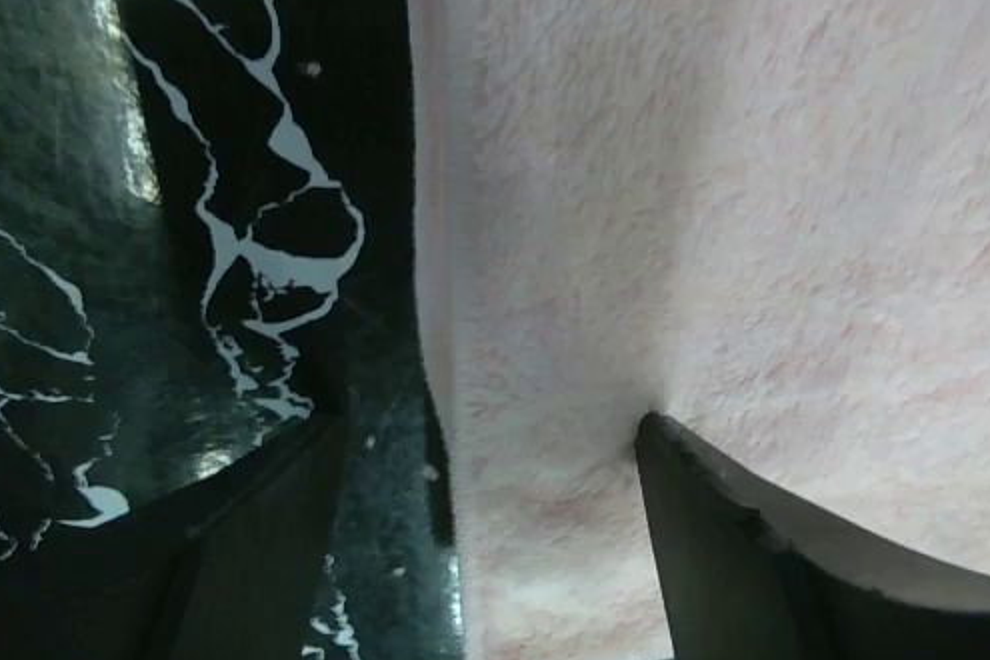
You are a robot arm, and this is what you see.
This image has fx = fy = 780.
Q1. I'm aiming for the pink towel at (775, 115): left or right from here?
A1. right

